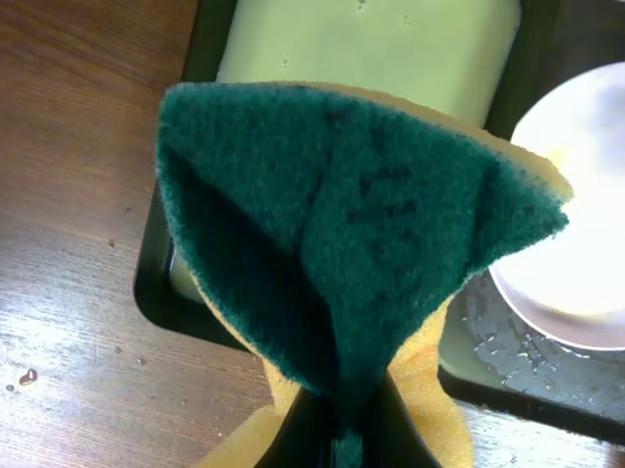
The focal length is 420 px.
Prompt: Distance, the spot at pixel [427, 190] to the spot at pixel [358, 271]? [centimetres] Leave out the unit.
Response: 2.0

Prompt: What's the camera-distance offset of the spot at pixel [24, 326] beyond the spot at pixel [427, 190]? [centimetres] Leave out the unit.
Response: 24.4

Prompt: i need the depth for the spot at pixel [323, 207]
[centimetres] Leave out the unit.
Response: 8.0

